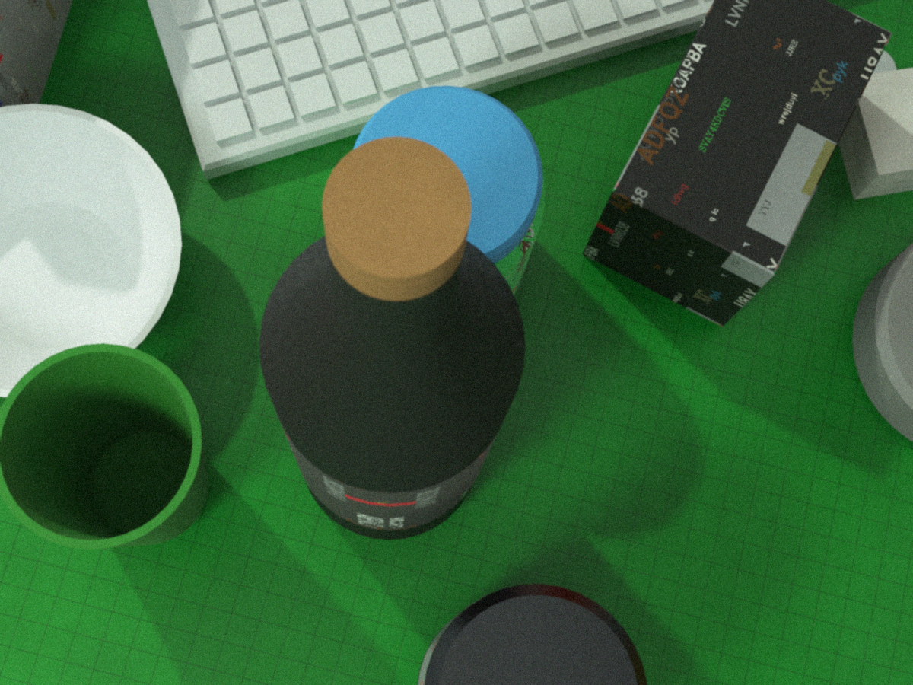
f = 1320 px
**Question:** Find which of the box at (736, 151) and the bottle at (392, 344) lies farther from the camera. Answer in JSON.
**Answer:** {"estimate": "box"}

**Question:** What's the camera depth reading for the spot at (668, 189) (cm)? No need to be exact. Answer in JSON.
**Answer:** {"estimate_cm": 51}

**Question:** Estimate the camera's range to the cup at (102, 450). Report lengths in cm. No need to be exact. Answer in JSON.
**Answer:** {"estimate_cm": 54}

